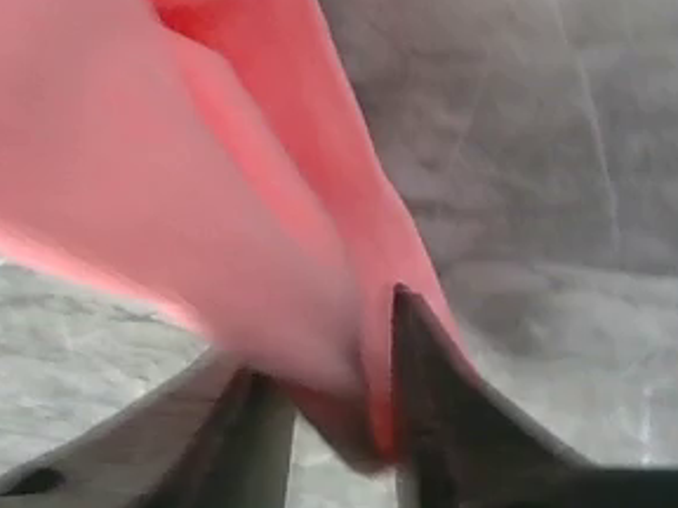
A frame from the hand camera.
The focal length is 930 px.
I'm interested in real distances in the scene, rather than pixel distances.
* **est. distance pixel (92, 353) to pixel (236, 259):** 12 cm.
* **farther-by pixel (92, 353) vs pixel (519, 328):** 5 cm.
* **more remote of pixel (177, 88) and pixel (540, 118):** Pixel (540, 118).
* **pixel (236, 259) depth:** 11 cm.
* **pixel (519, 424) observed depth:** 9 cm.
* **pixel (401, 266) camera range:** 15 cm.
